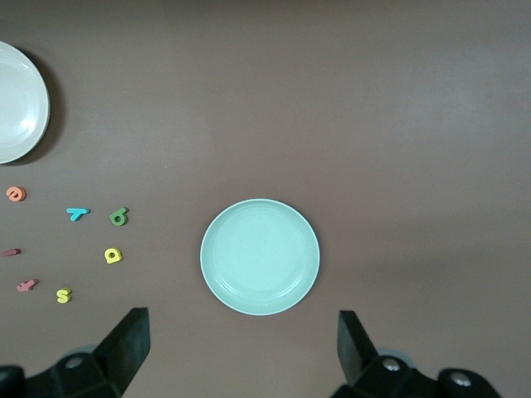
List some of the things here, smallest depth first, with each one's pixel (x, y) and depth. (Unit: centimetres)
white plate: [24, 98]; 53.3 cm
turquoise plate: [258, 256]; 55.2 cm
yellow letter: [112, 254]; 56.5 cm
yellow letter: [63, 294]; 56.6 cm

